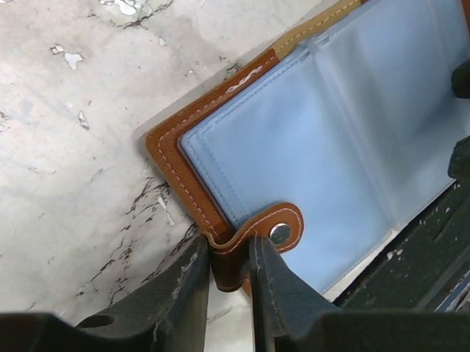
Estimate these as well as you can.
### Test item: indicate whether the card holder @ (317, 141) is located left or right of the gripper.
right

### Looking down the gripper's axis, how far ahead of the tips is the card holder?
roughly 4.0 centimetres

